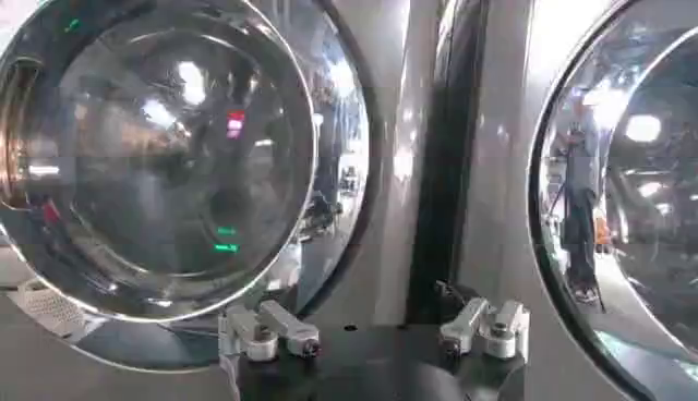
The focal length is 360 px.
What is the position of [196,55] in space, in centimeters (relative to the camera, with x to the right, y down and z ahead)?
(-21.1, -20.5, 48.1)

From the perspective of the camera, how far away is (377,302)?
1.562ft

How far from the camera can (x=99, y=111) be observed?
1.608 feet

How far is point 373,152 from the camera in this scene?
1.514ft

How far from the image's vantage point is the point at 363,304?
477mm

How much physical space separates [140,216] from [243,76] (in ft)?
0.806

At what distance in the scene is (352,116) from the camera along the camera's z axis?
44.0 centimetres

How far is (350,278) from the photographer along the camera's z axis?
47.9cm

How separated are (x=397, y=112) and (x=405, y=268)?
208mm

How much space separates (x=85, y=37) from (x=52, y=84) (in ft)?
0.253

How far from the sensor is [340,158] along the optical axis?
0.446 meters

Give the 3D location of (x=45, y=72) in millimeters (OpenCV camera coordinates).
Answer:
(-400, -174, 460)

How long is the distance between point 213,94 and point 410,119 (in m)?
0.272

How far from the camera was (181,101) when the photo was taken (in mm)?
492

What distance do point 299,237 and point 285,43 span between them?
0.242 metres

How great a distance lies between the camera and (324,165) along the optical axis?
44.7 cm

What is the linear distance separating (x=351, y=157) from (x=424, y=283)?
20.6 centimetres

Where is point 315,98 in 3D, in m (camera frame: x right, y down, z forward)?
(-0.044, -0.132, 0.441)
